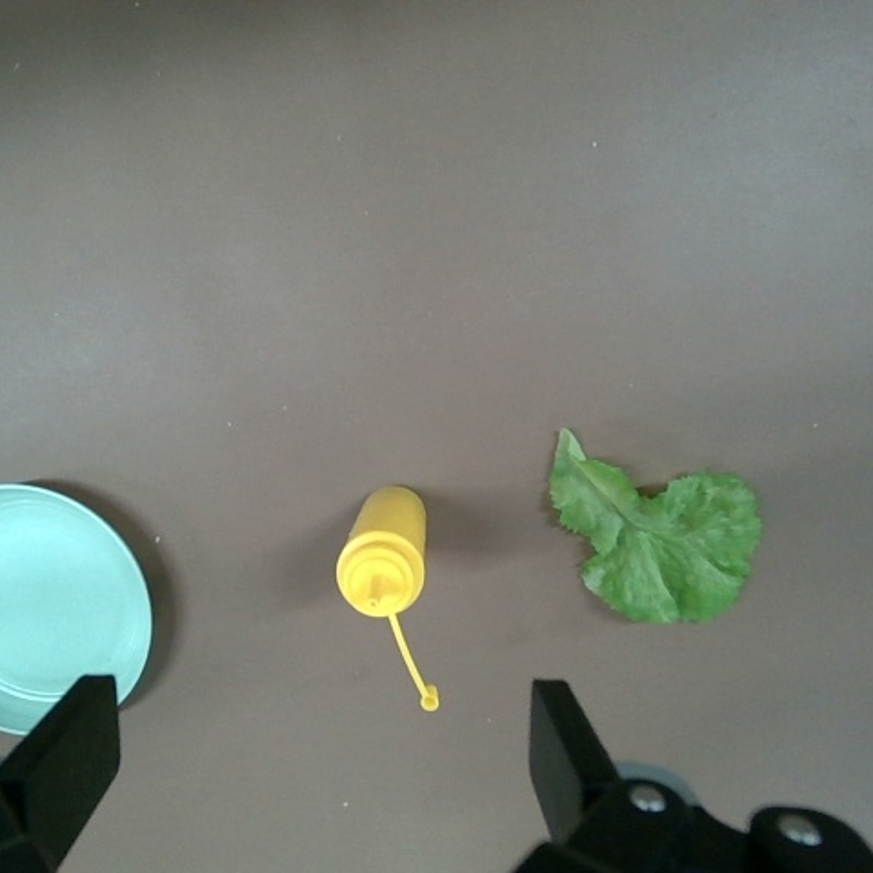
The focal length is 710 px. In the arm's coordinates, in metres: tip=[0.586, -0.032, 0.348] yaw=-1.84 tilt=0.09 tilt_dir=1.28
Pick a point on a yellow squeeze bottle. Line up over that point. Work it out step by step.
Yellow squeeze bottle: pixel (382, 555)
Going straight down, the gripper lands at: (403, 466)
Error right in the image: about -0.004 m
Error up in the image: about -0.025 m
Image right, in the arm's axes = (cos(yaw), sin(yaw)) = (cos(-1.84), sin(-1.84)) = (-0.266, -0.964)
Image up, in the arm's axes = (-sin(yaw), cos(yaw)) = (0.964, -0.266)
Move = error right * image right + error up * image up = -0.004 * (-0.266, -0.964) + (-0.025) * (0.964, -0.266) = (-0.023, 0.011) m
New position = tip + move = (0.586, -0.032) + (-0.023, 0.011) = (0.563, -0.021) m
Length of the move = sqrt((-0.023)^2 + 0.011^2) = 0.025 m
Lined up before the move (within 0.02 m)? 0.025 >= 0.02, so no
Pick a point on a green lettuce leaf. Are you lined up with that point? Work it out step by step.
Green lettuce leaf: pixel (673, 550)
Going straight down, the gripper lands at: (403, 466)
Error right in the image: about 0.189 m
Error up in the image: about -0.059 m
Image right, in the arm's axes = (cos(yaw), sin(yaw)) = (cos(-1.84), sin(-1.84)) = (-0.266, -0.964)
Image up, in the arm's axes = (-sin(yaw), cos(yaw)) = (0.964, -0.266)
Move = error right * image right + error up * image up = 0.189 * (-0.266, -0.964) + (-0.059) * (0.964, -0.266) = (-0.107, -0.167) m
New position = tip + move = (0.586, -0.032) + (-0.107, -0.167) = (0.479, -0.199) m
Length of the move = sqrt((-0.107)^2 + (-0.167)^2) = 0.198 m
Lined up (within 0.02 m)? 0.198 >= 0.02, so no
